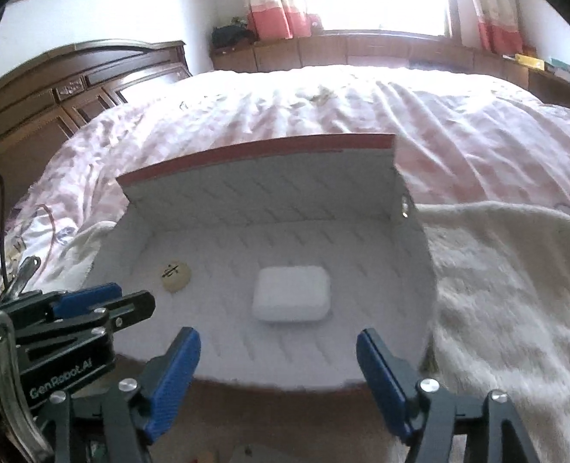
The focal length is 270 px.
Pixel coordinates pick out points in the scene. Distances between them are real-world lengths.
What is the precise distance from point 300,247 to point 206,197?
101 mm

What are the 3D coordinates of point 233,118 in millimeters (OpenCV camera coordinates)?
(-87, -198, 422)

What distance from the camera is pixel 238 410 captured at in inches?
5.65

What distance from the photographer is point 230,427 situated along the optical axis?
0.135m

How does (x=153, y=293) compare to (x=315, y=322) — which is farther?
(x=153, y=293)

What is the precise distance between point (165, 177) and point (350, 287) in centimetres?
19.4

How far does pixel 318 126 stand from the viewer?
0.367m

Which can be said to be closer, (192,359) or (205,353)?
(192,359)

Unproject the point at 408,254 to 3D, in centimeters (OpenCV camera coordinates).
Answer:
(8.8, 1.4, 17.1)

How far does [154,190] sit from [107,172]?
38.5 cm

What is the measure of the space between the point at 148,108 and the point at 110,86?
2.002 ft

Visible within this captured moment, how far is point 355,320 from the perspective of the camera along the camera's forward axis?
0.175 metres

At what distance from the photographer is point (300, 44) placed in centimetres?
179.0

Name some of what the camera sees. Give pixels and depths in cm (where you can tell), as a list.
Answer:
- white fluffy towel (503, 291)
- dark wooden wardrobe (51, 98)
- box (262, 192): 23.2 cm
- case (290, 295): 18.6 cm

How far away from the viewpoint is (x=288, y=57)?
6.175 ft

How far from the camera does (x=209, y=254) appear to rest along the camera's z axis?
24.6cm

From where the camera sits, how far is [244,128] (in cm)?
39.4
